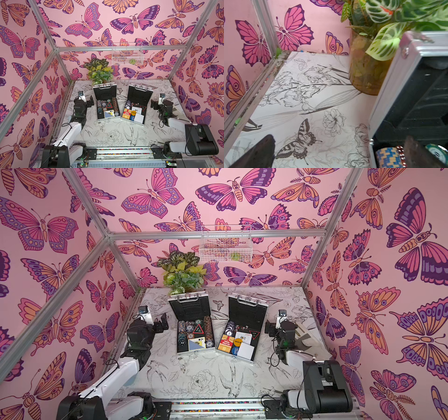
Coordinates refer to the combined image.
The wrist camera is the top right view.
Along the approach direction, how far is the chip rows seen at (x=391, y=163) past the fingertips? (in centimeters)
6.0cm
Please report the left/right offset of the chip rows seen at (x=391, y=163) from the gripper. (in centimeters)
8.3cm to the right
